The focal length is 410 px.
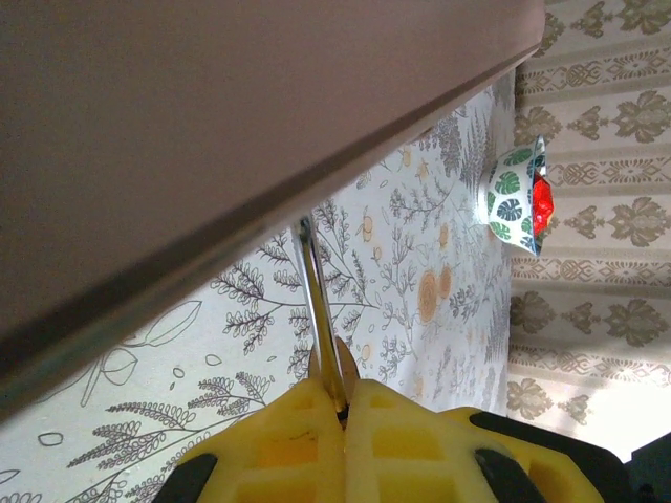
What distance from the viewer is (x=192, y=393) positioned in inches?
4.99

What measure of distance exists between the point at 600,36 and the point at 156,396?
2.310 feet

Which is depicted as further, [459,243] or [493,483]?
[459,243]

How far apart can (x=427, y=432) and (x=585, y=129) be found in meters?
0.65

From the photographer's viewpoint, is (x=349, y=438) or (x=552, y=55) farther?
(x=552, y=55)

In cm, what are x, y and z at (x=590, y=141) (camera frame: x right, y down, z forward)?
(36.1, -15.8, 58.0)

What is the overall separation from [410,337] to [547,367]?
46.0 centimetres

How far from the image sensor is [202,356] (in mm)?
130

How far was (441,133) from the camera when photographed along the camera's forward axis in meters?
0.32

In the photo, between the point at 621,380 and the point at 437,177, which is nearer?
the point at 437,177

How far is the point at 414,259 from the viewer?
0.28 m

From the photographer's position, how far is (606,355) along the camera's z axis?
583mm

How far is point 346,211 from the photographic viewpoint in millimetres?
200

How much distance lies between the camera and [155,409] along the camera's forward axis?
11.6cm

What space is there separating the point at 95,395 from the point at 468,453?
0.09 meters

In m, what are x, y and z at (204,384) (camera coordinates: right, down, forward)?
(-0.043, 0.042, 0.131)

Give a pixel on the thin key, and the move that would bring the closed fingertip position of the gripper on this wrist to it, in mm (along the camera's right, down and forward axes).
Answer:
[320,304], offset (-6, -24, -12)

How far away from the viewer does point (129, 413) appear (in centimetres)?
10.9
